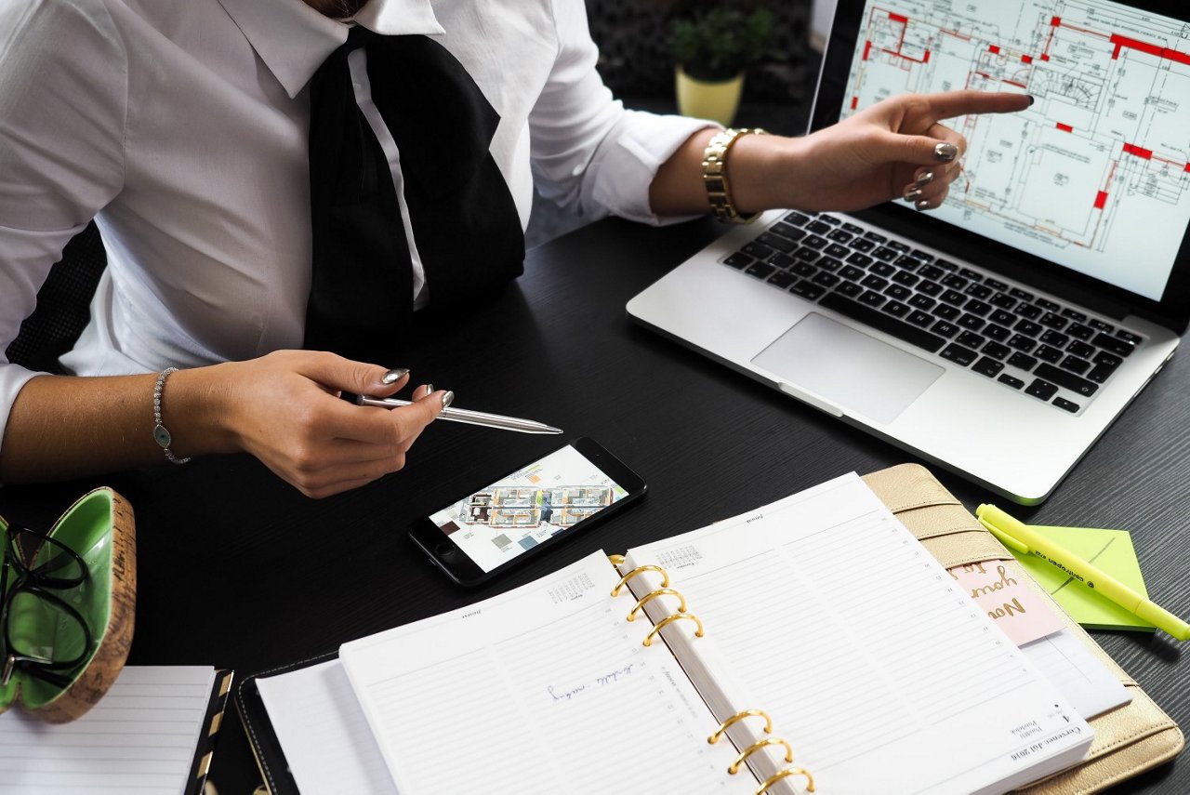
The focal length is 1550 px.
| depth of the shirt cuff near (637, 163) (centimeters) | 110.0 |
| real distance the shirt cuff near (637, 163) to the laptop keyboard near (940, 309) (centimeters) | 24.3 |
| the silver pen depth value (centimeters) | 88.9 |
